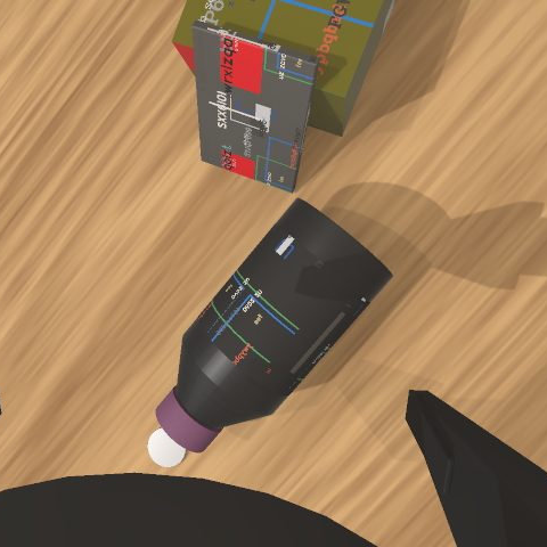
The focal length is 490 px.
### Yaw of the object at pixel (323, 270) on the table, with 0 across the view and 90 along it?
Approx. 50 degrees

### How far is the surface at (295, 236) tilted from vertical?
Approx. 58 degrees

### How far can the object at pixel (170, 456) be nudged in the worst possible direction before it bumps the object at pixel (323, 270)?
Approx. 1.7 centimetres

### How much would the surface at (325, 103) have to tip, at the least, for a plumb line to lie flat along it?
Approx. 0 degrees

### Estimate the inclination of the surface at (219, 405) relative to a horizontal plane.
Approx. 36 degrees

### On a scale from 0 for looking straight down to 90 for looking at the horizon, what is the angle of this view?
Approx. 7 degrees

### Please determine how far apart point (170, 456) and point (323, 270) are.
Approx. 13.6 centimetres

